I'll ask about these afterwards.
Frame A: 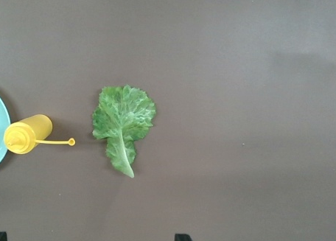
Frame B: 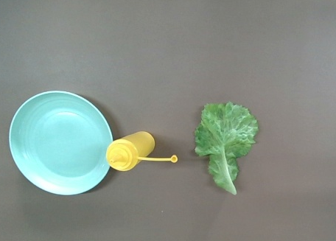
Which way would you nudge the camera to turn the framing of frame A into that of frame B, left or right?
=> Left
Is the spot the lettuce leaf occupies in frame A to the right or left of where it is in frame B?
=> Left
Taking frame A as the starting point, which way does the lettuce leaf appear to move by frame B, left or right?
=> Right
